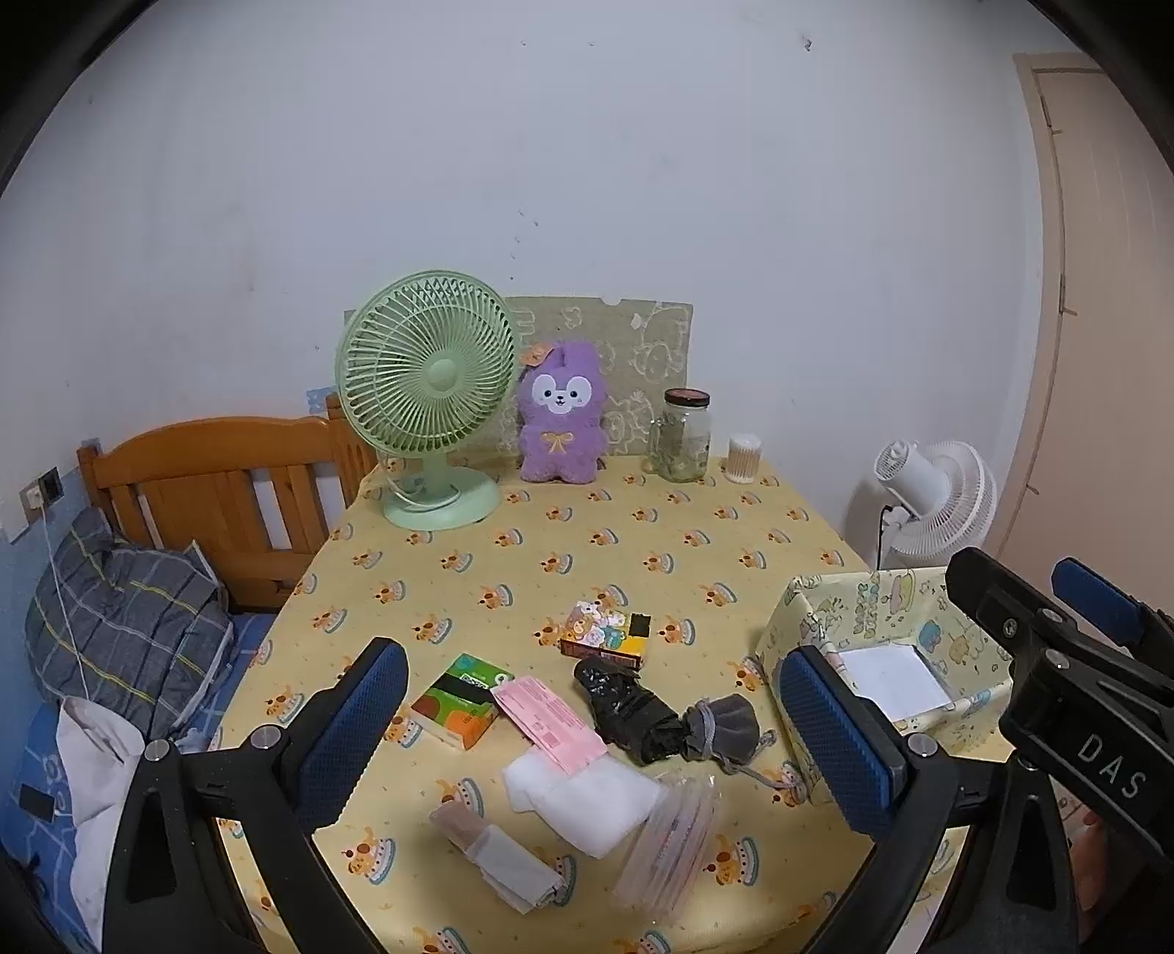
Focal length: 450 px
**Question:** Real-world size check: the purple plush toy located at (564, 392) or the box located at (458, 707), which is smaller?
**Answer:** The box.

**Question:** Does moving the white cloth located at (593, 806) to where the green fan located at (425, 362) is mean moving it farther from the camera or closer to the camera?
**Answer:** Farther.

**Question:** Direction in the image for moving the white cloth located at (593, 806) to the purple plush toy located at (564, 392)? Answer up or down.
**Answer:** Up.

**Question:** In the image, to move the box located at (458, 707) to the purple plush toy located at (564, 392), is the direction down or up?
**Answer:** Up.

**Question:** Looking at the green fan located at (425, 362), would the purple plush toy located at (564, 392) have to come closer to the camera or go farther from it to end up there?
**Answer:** Closer.

